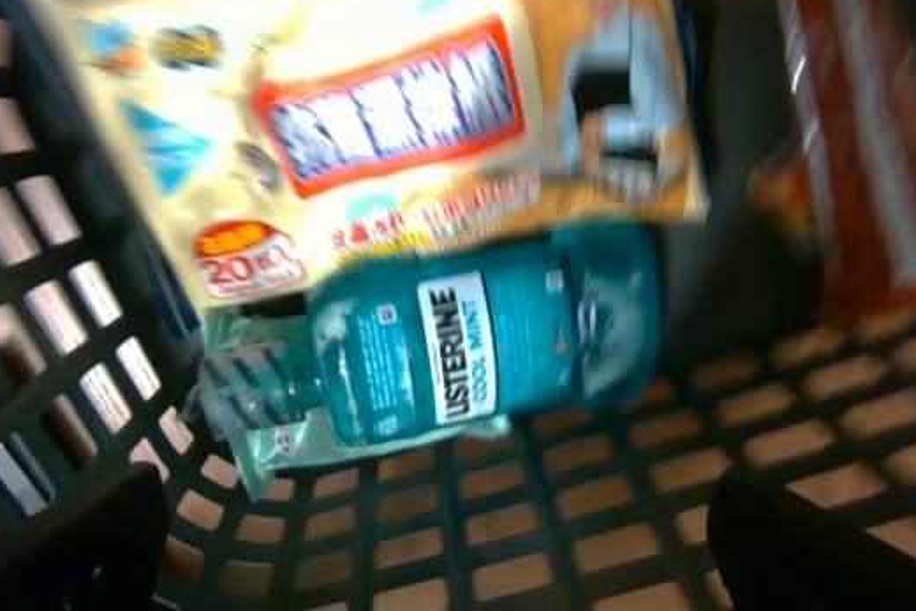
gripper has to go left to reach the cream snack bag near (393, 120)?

Yes.

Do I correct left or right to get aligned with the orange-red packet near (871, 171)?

Right.

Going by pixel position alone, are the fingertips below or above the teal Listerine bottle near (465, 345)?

Below.

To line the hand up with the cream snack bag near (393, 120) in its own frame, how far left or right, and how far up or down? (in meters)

Left 0.013 m, up 0.040 m.

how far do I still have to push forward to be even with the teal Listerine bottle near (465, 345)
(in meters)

Approximately 0.110 m.

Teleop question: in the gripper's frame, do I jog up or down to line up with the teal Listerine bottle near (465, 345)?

Down.

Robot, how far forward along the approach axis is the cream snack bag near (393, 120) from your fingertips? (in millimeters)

Approximately 126 mm.

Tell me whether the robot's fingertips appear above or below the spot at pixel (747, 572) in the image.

Above.

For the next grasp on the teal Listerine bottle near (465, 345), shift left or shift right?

Right.

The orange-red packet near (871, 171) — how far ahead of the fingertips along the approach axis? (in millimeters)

Approximately 145 mm.

